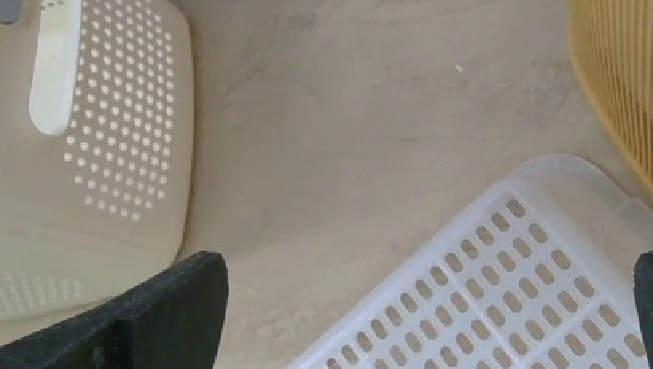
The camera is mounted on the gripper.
Q: Estimate the distance between the camera and pixel [594, 105]. Use mm.
A: 387 millimetres from the camera.
Q: How much distance lies between pixel [402, 18] and pixel [594, 105], point to point? Use mm.
A: 162 millimetres or so.
Q: What's the distance from my viewpoint to pixel [402, 18]? Use mm.
A: 489 millimetres from the camera.
Q: What's the depth to pixel [604, 64]? Use mm.
A: It's about 313 millimetres away.
Q: Please determine how far apart pixel [191, 298] and pixel [604, 64] are. Use mm.
A: They're about 252 millimetres apart.
